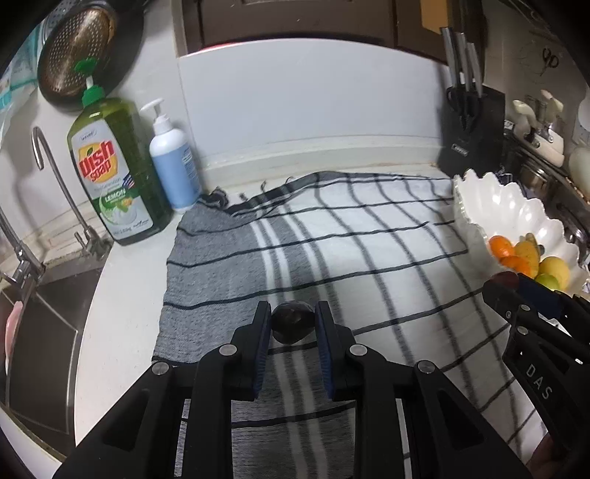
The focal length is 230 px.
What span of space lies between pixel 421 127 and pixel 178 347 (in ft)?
1.860

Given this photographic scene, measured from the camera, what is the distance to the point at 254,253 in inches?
10.46

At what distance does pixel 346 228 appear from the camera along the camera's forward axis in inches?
11.27

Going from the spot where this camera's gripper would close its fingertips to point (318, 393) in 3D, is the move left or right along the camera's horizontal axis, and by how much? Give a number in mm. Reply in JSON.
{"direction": "right", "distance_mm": 21}

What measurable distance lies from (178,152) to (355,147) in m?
0.305

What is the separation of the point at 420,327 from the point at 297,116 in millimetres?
357

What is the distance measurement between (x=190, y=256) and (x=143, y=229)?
0.359ft

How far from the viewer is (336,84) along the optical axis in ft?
0.995

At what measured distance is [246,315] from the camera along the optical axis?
0.208 meters

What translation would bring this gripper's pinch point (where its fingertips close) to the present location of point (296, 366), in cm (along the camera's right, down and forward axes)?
(0.4, 6.1, 4.0)

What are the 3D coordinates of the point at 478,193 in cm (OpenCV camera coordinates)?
(30.7, -9.3, 27.2)

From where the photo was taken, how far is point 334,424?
0.436ft

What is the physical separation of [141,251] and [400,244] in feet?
1.186

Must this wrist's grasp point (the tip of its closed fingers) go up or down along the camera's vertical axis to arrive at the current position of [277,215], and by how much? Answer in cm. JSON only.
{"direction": "up", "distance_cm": 8.3}

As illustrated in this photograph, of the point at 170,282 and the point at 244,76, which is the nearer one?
the point at 170,282

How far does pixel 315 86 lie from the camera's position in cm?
30.3

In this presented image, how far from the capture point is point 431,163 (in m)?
0.432

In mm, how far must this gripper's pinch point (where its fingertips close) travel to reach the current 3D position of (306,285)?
101

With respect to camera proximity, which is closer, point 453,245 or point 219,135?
point 453,245

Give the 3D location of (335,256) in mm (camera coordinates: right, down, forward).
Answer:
(49, 7, 254)

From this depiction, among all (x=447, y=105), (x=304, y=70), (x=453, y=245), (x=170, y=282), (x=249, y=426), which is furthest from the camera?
(x=447, y=105)

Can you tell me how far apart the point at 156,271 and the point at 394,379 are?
0.945 ft

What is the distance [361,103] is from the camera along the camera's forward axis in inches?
13.20

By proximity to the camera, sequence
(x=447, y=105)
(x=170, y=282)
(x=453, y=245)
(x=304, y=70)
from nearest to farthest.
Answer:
(x=170, y=282) → (x=453, y=245) → (x=304, y=70) → (x=447, y=105)

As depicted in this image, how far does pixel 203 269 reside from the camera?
248mm

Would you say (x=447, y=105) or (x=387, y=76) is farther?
(x=447, y=105)

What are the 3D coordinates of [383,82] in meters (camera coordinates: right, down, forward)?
(0.167, -0.307, 0.306)
